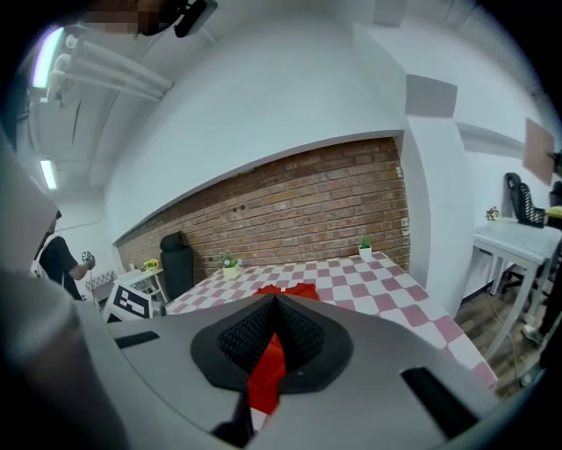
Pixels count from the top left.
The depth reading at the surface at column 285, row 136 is 61.9cm.
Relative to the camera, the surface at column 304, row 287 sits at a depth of 53.4cm.
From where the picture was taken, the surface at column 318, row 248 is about 81.7cm away.
